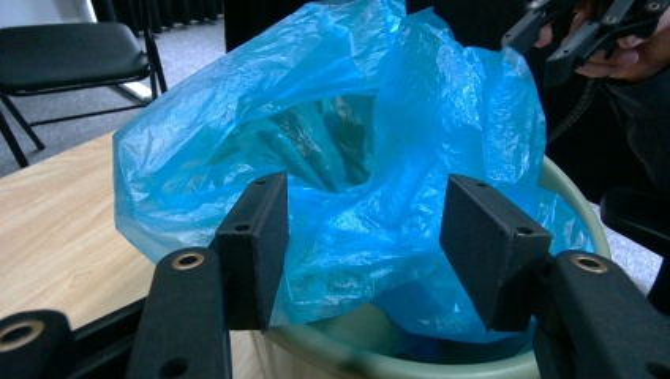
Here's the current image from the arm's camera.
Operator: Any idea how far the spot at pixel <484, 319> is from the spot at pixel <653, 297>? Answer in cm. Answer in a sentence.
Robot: The distance separating the spot at pixel <484, 319> and the spot at pixel <653, 297> is roughly 53 centimetres.
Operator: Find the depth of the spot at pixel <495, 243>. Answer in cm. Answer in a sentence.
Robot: From the lens, the spot at pixel <495, 243> is about 8 centimetres away.
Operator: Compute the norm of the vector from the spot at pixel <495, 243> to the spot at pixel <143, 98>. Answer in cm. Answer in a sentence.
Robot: The Euclidean distance from the spot at pixel <495, 243> to the spot at pixel <143, 98> measures 176 centimetres.
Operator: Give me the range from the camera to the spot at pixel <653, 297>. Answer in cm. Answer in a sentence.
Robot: The spot at pixel <653, 297> appears at a camera distance of 44 centimetres.
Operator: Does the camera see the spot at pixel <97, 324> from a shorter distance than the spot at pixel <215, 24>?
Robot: Yes
